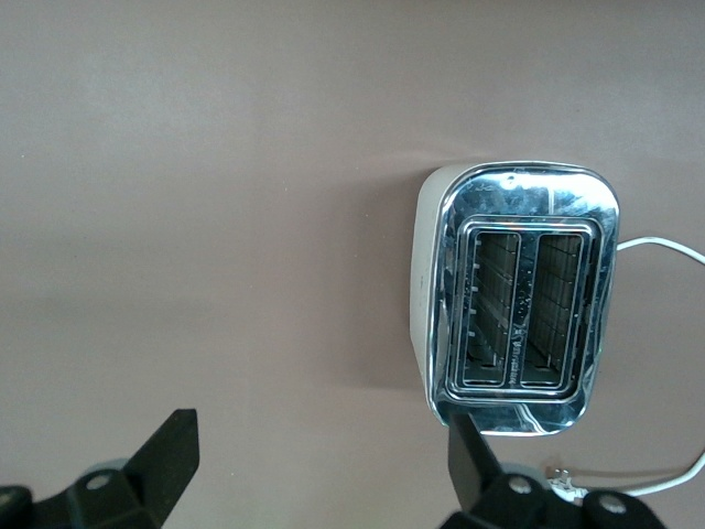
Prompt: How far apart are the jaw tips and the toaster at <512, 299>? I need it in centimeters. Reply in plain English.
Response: I'd put it at 25.2 centimeters.

